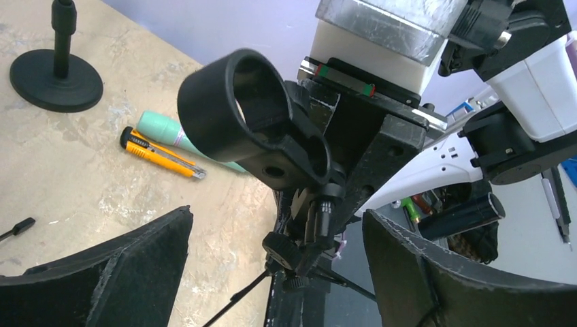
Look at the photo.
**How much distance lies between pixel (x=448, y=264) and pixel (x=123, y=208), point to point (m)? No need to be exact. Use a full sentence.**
Pixel (x=123, y=208) lies at a distance from pixel (x=448, y=264) of about 0.45 meters.

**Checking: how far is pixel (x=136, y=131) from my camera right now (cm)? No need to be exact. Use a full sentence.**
The camera is separated from pixel (x=136, y=131) by 47 centimeters.

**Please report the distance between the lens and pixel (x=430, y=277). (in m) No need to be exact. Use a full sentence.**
Pixel (x=430, y=277) appears at a camera distance of 0.08 meters.

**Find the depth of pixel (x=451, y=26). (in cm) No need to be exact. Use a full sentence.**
Measured from the camera, pixel (x=451, y=26) is 9 centimeters away.

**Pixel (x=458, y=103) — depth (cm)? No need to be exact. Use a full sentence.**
Pixel (x=458, y=103) sits 68 centimeters from the camera.

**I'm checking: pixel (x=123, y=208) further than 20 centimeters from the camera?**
yes

